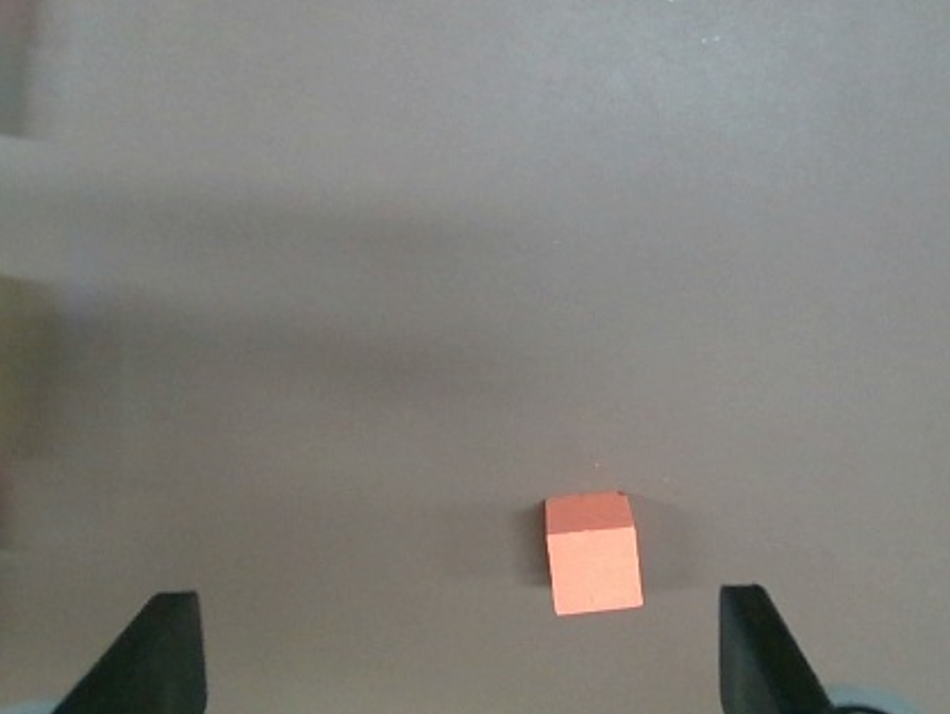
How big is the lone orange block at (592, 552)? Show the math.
Physical size ≈ 8.0 cm
Edges: (587, 494), (599, 612)
Apparent size = sqrt((599 - 587)^2 + (612 - 494)^2) = 119 px
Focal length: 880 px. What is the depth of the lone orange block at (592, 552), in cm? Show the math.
Distance = focal length * physical size / apparent size = 880 * 8.0 / 119 = 59.2 cm
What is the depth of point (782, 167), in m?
0.601
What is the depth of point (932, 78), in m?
0.591
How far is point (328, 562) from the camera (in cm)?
65.1
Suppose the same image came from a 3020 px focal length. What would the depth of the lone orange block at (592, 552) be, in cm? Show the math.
Distance = focal length * physical size / apparent size = 3020 * 8.0 / 119 = 203.0 cm
